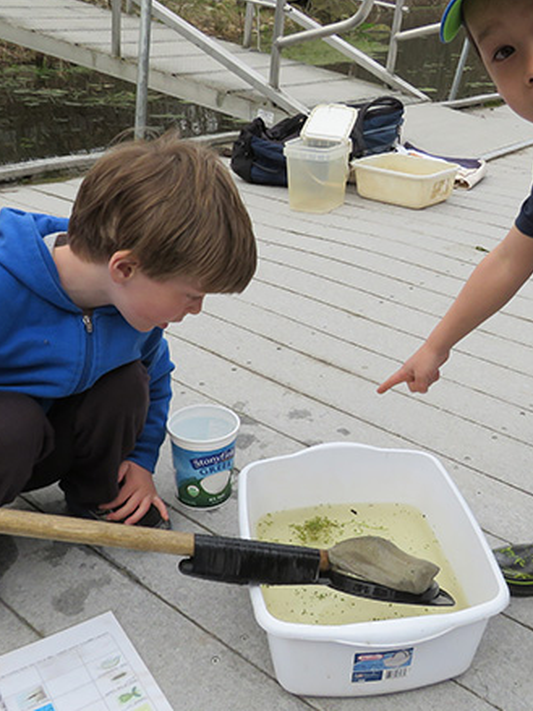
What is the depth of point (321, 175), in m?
2.881
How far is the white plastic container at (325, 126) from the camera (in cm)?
300.4
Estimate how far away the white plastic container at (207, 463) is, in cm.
134.4
